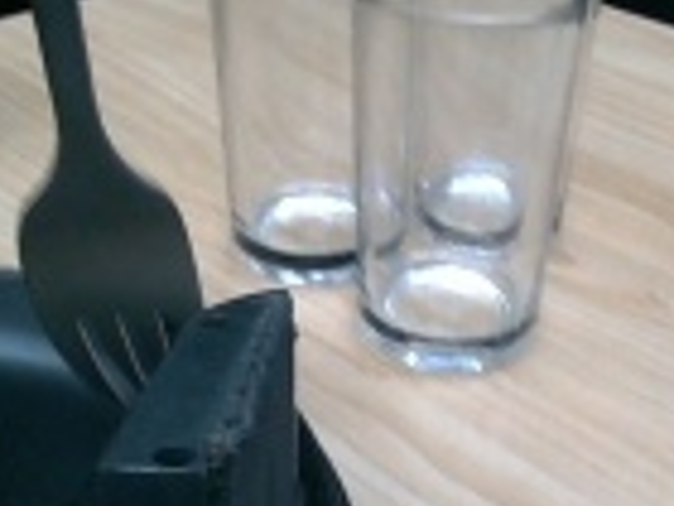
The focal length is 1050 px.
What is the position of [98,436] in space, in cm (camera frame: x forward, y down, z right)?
(25.8, 4.5, -5.8)

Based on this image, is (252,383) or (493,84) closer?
(252,383)

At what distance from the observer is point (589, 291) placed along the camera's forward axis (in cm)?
34.9

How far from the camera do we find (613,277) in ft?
1.170

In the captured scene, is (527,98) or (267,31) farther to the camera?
(267,31)

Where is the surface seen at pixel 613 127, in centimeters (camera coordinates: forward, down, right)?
(45.8, -5.5, 12.2)

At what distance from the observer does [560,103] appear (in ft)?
0.910

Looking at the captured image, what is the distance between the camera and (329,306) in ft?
1.122

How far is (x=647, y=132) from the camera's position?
1.494ft

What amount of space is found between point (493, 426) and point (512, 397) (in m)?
0.014

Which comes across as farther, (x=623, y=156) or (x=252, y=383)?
(x=623, y=156)

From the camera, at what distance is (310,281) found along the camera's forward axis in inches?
13.90

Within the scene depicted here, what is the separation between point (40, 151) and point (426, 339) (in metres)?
0.204

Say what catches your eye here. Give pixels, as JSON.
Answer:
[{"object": "dark fork", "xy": [98, 248]}]

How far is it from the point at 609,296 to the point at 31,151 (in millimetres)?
238

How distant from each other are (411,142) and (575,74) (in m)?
0.047

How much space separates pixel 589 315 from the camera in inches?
13.30

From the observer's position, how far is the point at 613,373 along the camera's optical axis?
31.2 centimetres
